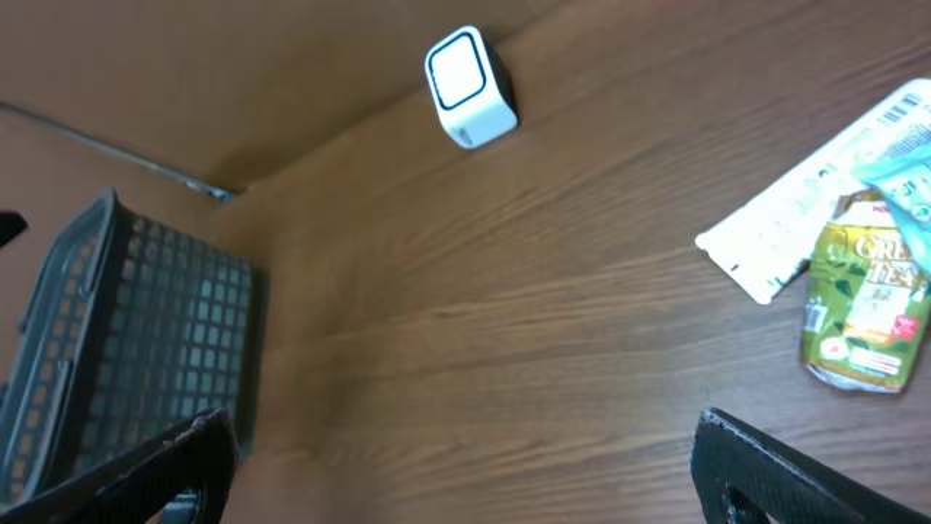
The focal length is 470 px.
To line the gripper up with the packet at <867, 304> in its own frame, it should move 270mm right and 86mm down.
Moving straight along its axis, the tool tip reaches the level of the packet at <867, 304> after 201mm.
